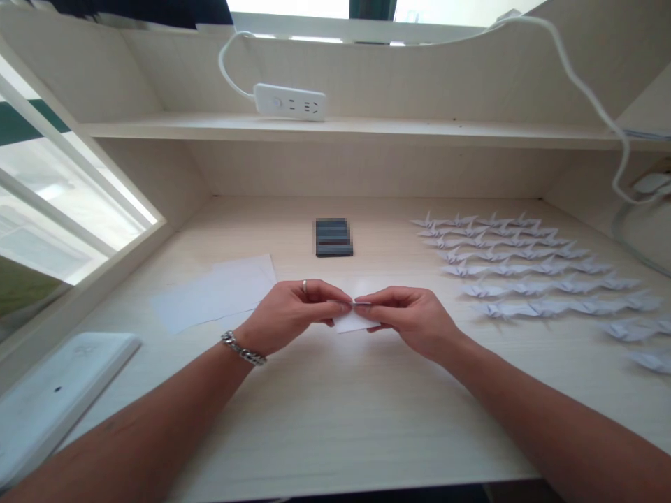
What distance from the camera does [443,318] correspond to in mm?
218

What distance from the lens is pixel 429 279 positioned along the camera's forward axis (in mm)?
369

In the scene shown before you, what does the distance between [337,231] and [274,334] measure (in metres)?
0.32

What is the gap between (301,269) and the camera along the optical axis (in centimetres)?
39.9

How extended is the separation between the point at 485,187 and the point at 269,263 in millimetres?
669

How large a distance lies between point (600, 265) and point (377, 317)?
0.47 meters

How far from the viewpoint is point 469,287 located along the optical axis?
0.35 meters

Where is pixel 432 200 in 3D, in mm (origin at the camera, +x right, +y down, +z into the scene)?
(294, -203, 645)

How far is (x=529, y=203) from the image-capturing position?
24.57 inches

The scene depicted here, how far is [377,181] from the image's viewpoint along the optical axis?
2.071 ft

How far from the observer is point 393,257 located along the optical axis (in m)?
0.41

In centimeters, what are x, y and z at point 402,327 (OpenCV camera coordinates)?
(6.8, 10.3, 21.8)

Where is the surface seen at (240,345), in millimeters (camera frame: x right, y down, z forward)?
(-88, 117, 211)

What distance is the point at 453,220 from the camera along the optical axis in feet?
1.67

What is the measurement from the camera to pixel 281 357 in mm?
277
